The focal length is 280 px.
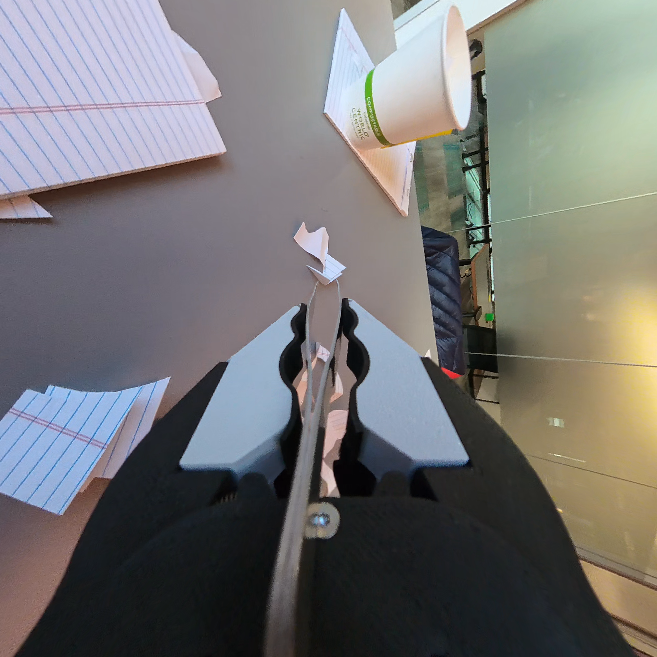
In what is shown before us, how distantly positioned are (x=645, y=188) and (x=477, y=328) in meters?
1.334

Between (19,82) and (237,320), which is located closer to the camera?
(19,82)

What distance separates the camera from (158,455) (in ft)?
0.214

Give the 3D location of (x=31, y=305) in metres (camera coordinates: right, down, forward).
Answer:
(-0.132, -0.010, 0.123)

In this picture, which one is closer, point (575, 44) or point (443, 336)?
point (443, 336)

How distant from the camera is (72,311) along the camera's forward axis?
0.133 metres

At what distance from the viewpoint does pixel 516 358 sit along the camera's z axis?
1966mm

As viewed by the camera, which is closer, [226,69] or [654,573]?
[226,69]

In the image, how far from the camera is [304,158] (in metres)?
0.256

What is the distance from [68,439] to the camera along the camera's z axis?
11.7 cm

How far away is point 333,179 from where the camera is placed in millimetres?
292

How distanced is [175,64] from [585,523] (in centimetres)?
345.2

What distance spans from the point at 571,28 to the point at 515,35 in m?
0.217

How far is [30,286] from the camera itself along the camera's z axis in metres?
0.122

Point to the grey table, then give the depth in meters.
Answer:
(177, 266), 0.171 meters

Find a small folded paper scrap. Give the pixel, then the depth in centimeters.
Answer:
(320,256), 26.9 centimeters

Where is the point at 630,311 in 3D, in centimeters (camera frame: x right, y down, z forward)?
(165.0, -9.1, 150.6)

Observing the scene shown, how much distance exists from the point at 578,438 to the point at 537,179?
1.783 metres

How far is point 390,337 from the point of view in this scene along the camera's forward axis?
0.105m
